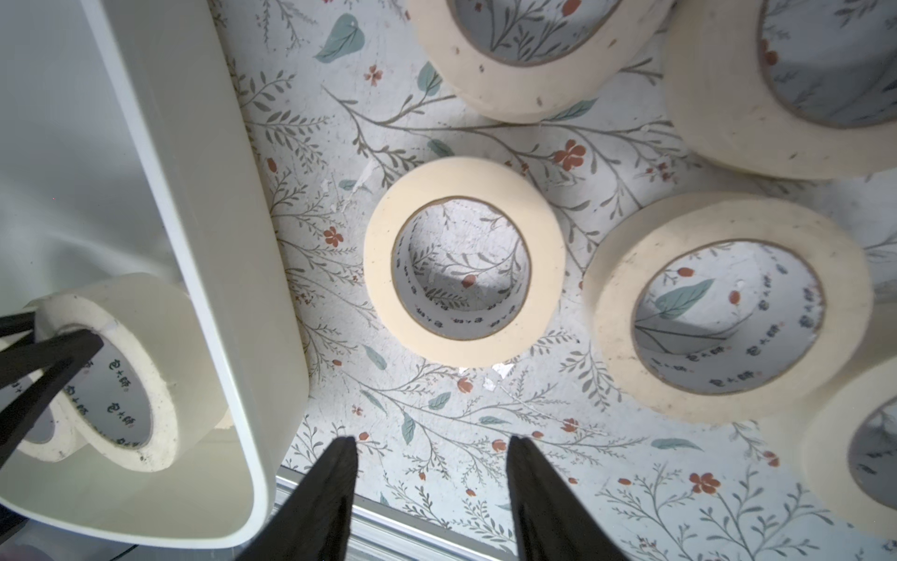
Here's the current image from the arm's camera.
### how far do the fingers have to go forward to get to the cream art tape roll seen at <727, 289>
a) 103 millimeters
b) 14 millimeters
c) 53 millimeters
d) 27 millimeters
a) 103 millimeters

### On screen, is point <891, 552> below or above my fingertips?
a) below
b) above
a) below

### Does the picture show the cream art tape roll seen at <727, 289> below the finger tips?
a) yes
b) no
b) no

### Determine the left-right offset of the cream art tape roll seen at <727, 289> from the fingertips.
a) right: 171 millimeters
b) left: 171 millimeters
a) right: 171 millimeters

